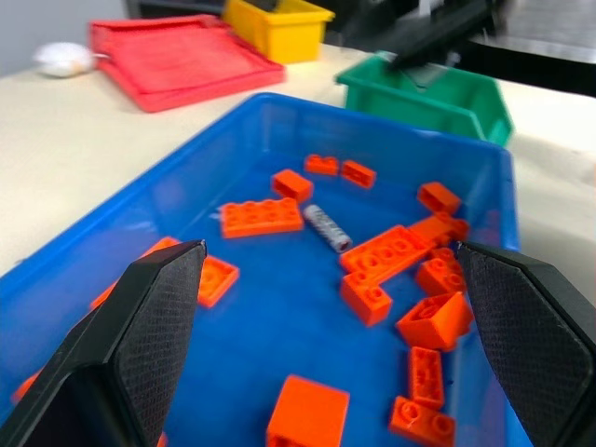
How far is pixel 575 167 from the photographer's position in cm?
42.2

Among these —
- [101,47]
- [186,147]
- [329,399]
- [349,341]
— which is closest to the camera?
[329,399]

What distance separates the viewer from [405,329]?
212 millimetres

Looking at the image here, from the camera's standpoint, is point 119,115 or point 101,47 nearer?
point 119,115

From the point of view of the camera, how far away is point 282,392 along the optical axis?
0.540 feet

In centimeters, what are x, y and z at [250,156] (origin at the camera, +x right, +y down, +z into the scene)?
(-4.4, -6.3, 34.2)

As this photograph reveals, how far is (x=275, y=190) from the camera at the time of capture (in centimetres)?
31.7

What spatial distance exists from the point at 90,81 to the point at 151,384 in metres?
0.55

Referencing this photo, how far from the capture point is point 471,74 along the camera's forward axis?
39.9 cm

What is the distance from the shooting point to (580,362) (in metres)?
0.06

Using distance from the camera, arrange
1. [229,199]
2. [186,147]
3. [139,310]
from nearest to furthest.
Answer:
1. [139,310]
2. [186,147]
3. [229,199]

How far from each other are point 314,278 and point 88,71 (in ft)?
1.57

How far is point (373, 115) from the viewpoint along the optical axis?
0.36m

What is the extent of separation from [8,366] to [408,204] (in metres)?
0.29

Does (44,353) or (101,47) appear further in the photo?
(101,47)

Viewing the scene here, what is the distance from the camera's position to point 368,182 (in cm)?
33.0

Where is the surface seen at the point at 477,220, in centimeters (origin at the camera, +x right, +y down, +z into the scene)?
(13.9, -0.3, 28.2)

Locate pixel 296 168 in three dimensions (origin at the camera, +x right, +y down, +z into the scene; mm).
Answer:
(-1, -54, 350)

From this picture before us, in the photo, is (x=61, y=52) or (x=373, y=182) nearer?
(x=373, y=182)

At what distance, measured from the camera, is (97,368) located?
5.4cm

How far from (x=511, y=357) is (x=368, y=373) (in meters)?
0.14

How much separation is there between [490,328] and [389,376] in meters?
0.13

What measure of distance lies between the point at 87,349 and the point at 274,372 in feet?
0.51
